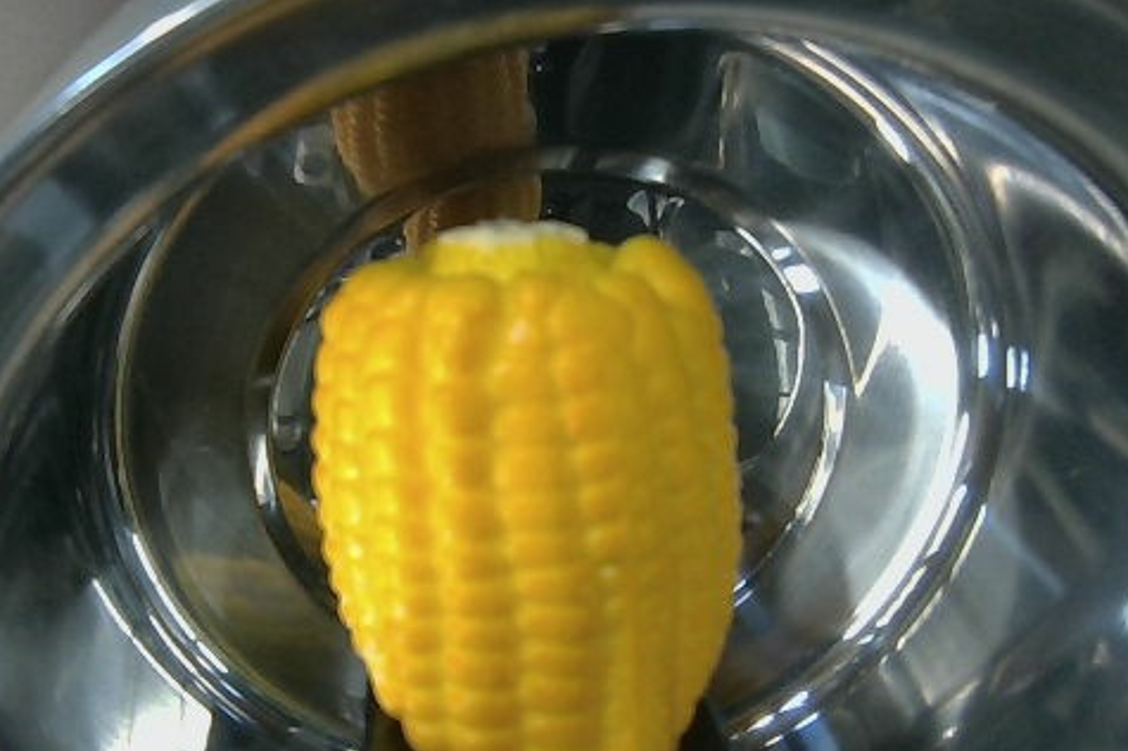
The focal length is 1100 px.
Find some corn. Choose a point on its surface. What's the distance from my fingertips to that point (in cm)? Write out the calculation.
Where the fingertips would meet: pixel (528, 719), depth ≈ 16.0 cm
Corn: pixel (528, 462), depth ≈ 12.1 cm
Ahead = object depth − fingertip depth = 12.1 − 16.0 = -3.9 cm
Right of the fingertips ≈ -0.3 cm
Down from the fingertips ≈ -4.3 cm
Distance = √(ahead² + right² + down²) = √((-3.9)² + (-0.3)² + (-4.3)²) = 5.8 cm
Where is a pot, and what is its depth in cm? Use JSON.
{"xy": [924, 331], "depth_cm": 23.3}
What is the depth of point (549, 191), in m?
0.226
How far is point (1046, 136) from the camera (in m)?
0.146
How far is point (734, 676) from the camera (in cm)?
26.2
